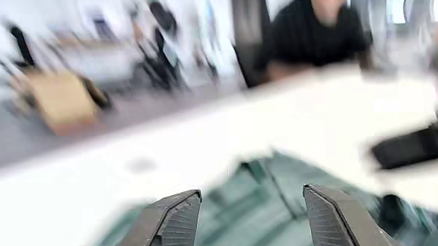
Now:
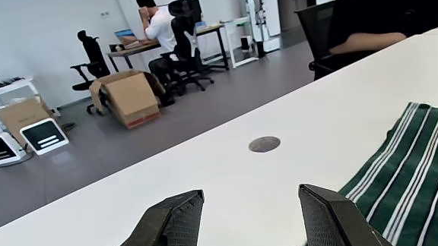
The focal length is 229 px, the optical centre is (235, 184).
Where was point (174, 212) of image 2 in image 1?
on the gripper
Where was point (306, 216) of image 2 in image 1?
on the gripper
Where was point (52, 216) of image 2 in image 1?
out of view
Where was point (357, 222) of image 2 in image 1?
on the gripper
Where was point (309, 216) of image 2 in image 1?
on the gripper
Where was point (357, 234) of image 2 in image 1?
on the gripper
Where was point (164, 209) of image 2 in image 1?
on the gripper
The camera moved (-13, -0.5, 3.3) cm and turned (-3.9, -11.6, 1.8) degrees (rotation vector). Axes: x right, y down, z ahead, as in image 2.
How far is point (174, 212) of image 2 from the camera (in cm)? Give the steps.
Same point in image 1: it moves with the camera, so can't triangulate
Estimated depth ≈ 7.3 cm
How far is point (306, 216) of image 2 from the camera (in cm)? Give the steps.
Same point in image 1: it moves with the camera, so can't triangulate
Estimated depth ≈ 9.4 cm
